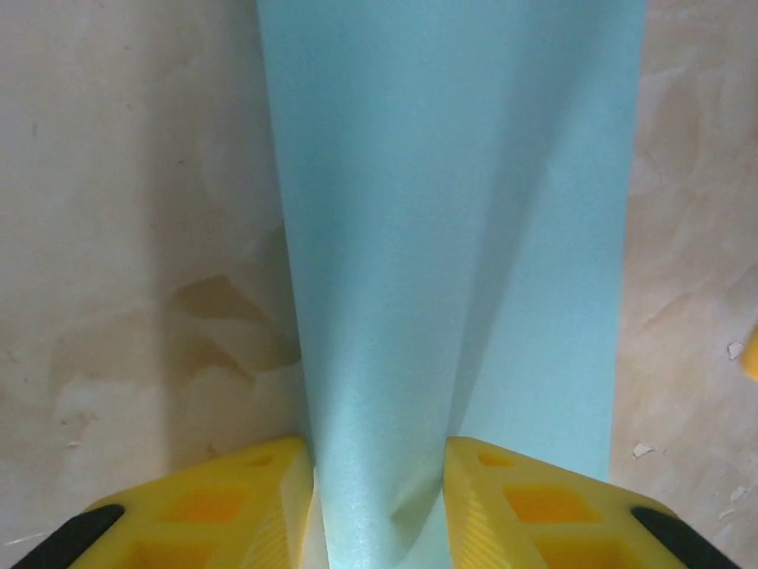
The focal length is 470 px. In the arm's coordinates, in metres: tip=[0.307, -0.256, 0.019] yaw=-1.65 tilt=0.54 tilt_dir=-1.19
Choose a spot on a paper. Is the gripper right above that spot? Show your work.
Paper: at (454, 133)
Spot straight below the gripper: (371, 454)
Gap right in the image: about 0.016 m
Gap up in the image: about 0.063 m
Image right, in the arm's axes = (cos(yaw), sin(yaw)) = (cos(-1.65), sin(-1.65)) = (-0.079, -0.997)
Image up, in the arm's axes = (-sin(yaw), cos(yaw)) = (0.997, -0.079)
Move = gap right * image right + gap up * image up = 0.016 * (-0.079, -0.997) + 0.063 * (0.997, -0.079) = (0.062, -0.021) m
Goal = tip + move = (0.307, -0.256) + (0.062, -0.021) = (0.369, -0.277) m
Distance to move = sqrt(0.062^2 + (-0.021)^2) = 0.065 m
Lined up (within 0.02 m)? 0.065 >= 0.02, so no
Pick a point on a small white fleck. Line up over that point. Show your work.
Small white fleck: at (732, 349)
Spot straight below the gripper: (371, 454)
Gap right in the image: about 0.142 m
Gap up in the image: about -0.001 m
Image right, in the arm's axes = (cos(yaw), sin(yaw)) = (cos(-1.65), sin(-1.65)) = (-0.079, -0.997)
Image up, in the arm's axes = (-sin(yaw), cos(yaw)) = (0.997, -0.079)
Move = gap right * image right + gap up * image up = 0.142 * (-0.079, -0.997) + (-0.001) * (0.997, -0.079) = (-0.012, -0.141) m
Goal = tip + move = (0.307, -0.256) + (-0.012, -0.141) = (0.295, -0.397) m
Distance to move = sqrt((-0.012)^2 + (-0.141)^2) = 0.142 m
Lined up before moving (within 0.02 m)? 0.142 >= 0.02, so no
